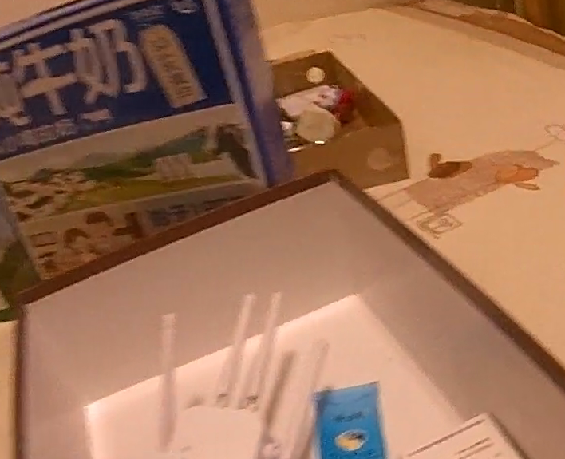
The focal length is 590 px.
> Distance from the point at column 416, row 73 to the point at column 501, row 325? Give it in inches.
27.5 inches
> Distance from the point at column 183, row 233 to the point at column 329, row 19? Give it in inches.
39.7 inches
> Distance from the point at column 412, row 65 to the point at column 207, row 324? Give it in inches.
25.7 inches
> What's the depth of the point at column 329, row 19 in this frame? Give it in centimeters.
128.4 centimeters
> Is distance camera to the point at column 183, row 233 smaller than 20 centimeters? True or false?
false
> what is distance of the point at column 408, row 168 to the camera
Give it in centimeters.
65.5 centimeters
